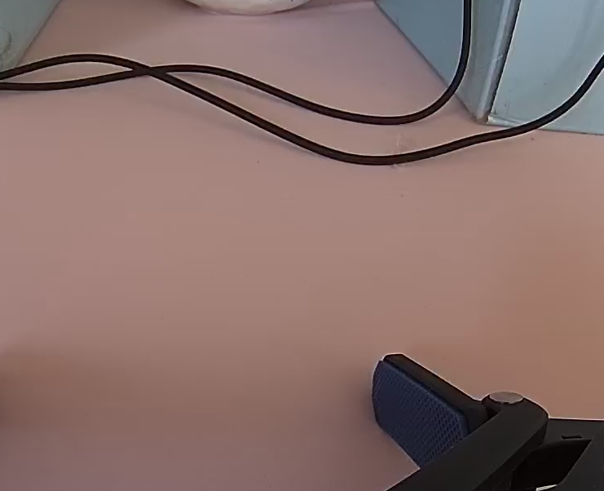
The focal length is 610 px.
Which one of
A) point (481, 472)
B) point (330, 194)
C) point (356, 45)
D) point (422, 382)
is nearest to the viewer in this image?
point (481, 472)

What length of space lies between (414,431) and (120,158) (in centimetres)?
15.5

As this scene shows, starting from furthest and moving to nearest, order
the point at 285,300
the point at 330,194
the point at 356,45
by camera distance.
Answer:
the point at 356,45, the point at 330,194, the point at 285,300

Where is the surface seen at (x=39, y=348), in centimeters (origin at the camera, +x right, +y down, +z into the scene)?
(-7.0, 2.9, 15.2)

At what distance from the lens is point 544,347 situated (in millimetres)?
181

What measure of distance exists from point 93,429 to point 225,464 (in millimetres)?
33

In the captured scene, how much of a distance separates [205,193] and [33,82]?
113 mm

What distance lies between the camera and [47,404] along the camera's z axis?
0.140 m

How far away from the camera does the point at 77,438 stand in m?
0.135

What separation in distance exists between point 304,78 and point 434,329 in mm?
165

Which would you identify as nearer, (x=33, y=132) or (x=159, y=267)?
(x=159, y=267)

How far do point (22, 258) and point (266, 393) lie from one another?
0.089 metres

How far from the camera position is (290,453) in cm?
14.2

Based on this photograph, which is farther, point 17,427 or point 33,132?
point 33,132

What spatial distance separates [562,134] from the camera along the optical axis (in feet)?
0.965

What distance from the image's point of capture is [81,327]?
0.161 m

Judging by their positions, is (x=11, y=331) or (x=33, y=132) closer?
(x=11, y=331)

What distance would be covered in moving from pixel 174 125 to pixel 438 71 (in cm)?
15.3

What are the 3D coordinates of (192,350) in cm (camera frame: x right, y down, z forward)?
(-2.9, 2.9, 16.2)

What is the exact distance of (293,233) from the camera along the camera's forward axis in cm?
20.5

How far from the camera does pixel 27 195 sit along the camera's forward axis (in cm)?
20.0

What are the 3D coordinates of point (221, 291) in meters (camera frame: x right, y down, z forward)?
(-0.024, 0.014, 0.180)

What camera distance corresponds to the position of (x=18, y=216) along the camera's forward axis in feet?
0.628
